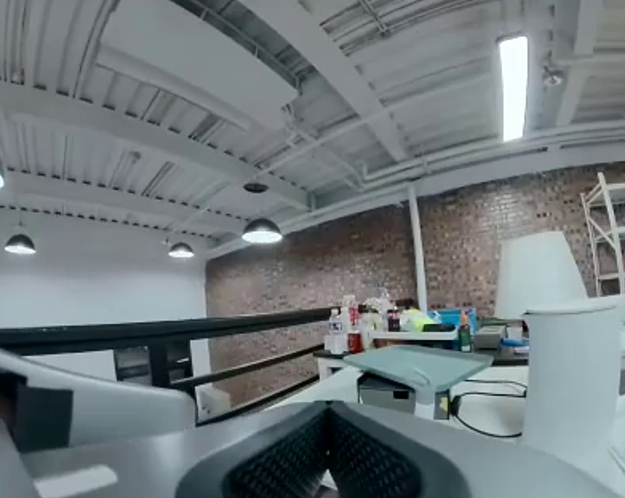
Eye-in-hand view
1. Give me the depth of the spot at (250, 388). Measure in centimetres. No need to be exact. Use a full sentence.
The distance between the lens and the spot at (250, 388) is 483 centimetres.
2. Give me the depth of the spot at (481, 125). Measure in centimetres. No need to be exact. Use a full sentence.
The distance between the lens and the spot at (481, 125) is 250 centimetres.
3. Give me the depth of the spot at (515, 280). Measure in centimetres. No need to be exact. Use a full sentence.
The distance between the lens and the spot at (515, 280) is 40 centimetres.
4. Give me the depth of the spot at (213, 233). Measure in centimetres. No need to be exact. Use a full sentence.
The distance between the lens and the spot at (213, 233) is 642 centimetres.
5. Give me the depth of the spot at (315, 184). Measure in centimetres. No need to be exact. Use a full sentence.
The distance between the lens and the spot at (315, 184) is 411 centimetres.
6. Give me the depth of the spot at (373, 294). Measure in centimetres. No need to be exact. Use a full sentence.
The distance between the lens and the spot at (373, 294) is 343 centimetres.
